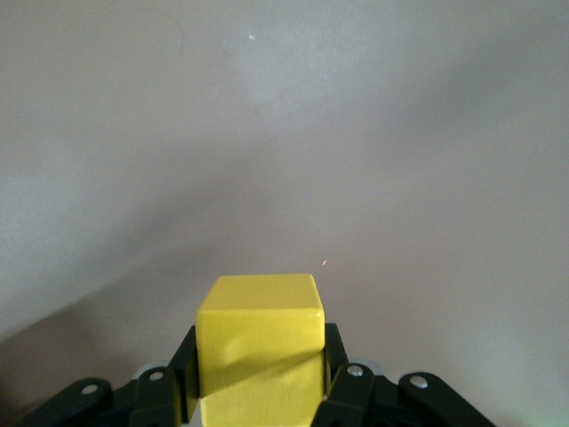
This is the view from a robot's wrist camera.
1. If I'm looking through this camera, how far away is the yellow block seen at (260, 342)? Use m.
0.128
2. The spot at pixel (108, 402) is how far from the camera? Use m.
0.106
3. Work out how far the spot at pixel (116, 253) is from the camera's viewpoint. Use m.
0.406
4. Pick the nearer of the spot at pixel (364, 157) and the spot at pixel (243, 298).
spot at pixel (243, 298)
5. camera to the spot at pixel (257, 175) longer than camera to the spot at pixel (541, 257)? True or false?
False
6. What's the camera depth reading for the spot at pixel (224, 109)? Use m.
0.379
